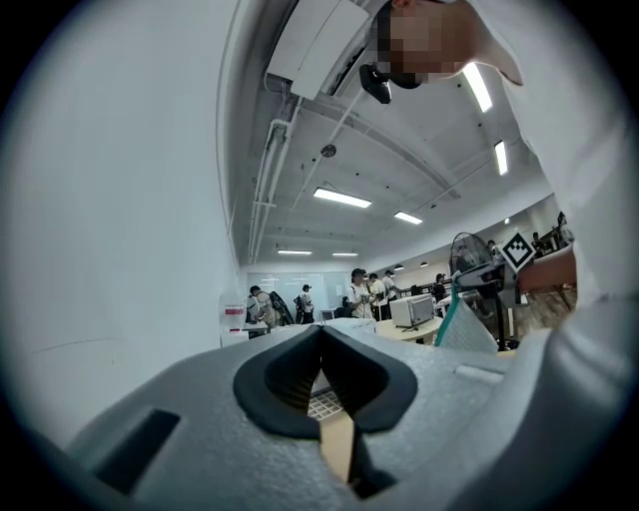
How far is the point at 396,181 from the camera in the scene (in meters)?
3.414

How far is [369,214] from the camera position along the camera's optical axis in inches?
192.25

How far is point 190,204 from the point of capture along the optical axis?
59.0 cm

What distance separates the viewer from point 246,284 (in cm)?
498.4

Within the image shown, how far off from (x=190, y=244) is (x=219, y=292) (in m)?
1.052

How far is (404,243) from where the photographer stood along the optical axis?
519.6 centimetres

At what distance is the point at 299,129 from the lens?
2.055 metres

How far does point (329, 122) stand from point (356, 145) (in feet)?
2.318

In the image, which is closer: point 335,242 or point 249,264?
point 249,264

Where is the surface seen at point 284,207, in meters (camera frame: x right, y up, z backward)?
(-1.005, 1.263, -4.096)

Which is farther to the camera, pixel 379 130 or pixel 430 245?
pixel 430 245

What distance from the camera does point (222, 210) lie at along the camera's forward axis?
1.447 meters

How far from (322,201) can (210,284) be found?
353.4 centimetres

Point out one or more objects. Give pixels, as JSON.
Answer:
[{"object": "pouch", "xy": [460, 324]}]

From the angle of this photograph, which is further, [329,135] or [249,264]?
[249,264]

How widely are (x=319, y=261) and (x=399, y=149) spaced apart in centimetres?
473.0

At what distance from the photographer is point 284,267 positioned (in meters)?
5.603

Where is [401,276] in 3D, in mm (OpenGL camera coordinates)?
(3281, -1011, -5544)
